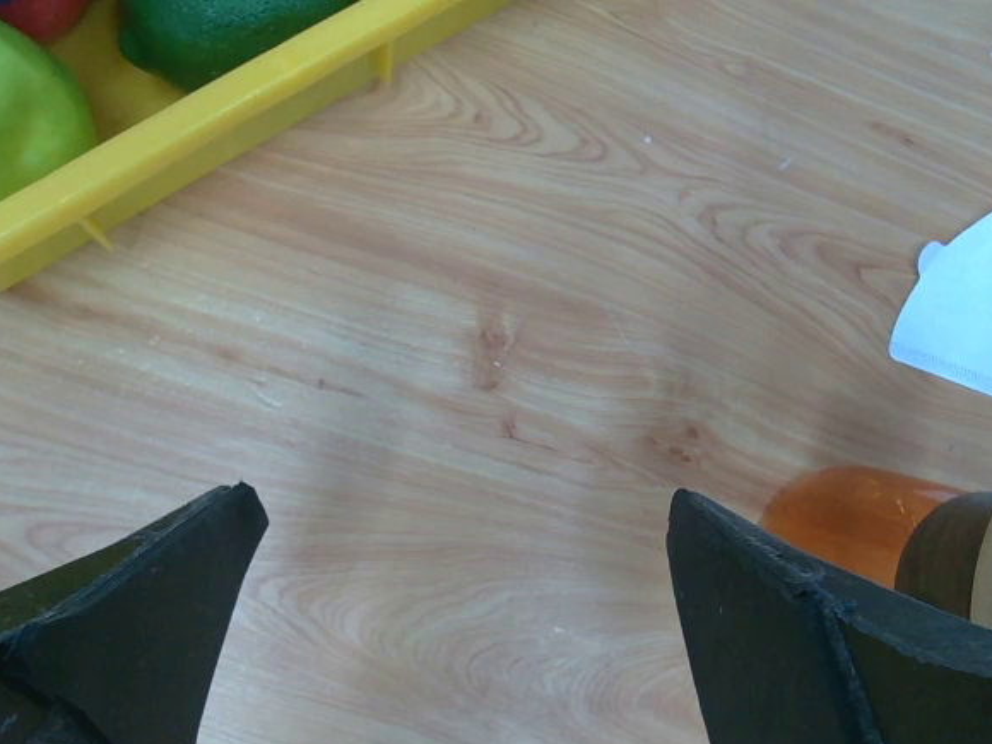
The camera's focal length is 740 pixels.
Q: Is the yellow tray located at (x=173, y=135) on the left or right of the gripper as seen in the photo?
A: Left, that's it.
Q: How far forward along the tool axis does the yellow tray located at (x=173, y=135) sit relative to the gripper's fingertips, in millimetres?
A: 130 millimetres ahead.
